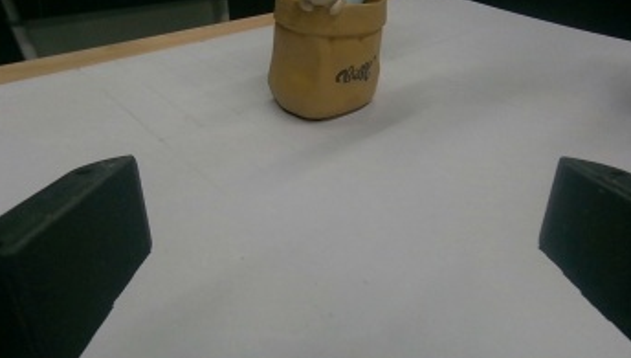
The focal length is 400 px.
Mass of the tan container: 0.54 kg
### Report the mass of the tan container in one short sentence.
The tan container has a mass of 0.54 kg.

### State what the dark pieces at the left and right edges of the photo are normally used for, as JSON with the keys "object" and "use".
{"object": "gripper fingers", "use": "grasping and holding objects"}

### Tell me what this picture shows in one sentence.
A tan, sack-shaped container with dark writing on it stands on a pale surface, with two dark gripper fingers at the left and right edges of the view.

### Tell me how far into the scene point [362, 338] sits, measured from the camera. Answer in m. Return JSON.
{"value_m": 0.154}

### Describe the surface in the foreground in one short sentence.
It is a flat, pale grey-white tabletop or sheet with a few faint marks.

